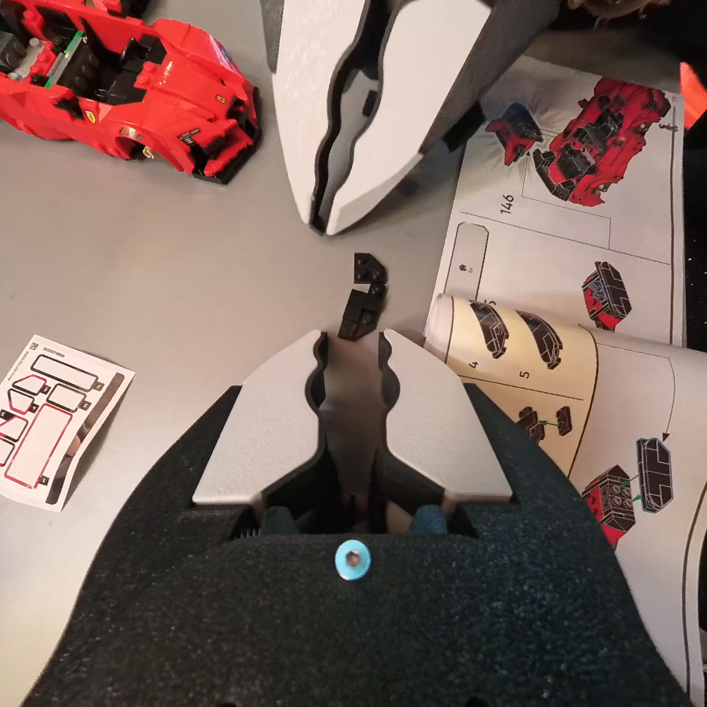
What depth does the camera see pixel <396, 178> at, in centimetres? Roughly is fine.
In camera coordinates, pixel <396, 178> has a depth of 12 cm.
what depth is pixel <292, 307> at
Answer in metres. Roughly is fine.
The range from the camera to pixel <292, 307> is 0.15 m.
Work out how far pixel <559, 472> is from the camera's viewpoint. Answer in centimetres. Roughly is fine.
The estimated depth of pixel <559, 472> from the camera is 7 cm.
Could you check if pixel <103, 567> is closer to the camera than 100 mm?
yes
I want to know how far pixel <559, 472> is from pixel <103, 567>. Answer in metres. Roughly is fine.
The estimated distance from pixel <103, 567> to pixel <559, 472> is 0.09 m.
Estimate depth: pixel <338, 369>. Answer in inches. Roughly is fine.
From the lens, pixel <338, 369> is about 6 in away.
